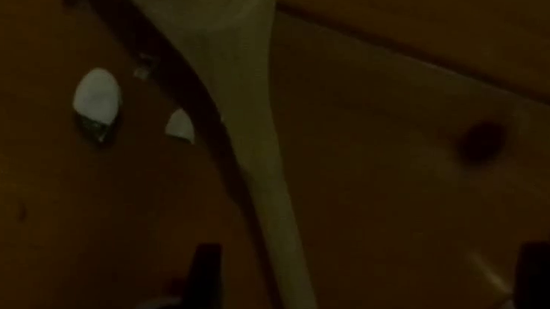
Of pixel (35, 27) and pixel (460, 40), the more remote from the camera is pixel (460, 40).
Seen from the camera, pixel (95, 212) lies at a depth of 17.7 cm.
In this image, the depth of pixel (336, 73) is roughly 18.0 cm.
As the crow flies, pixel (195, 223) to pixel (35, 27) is 7.8 cm.
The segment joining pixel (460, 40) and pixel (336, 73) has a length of 4.3 cm.
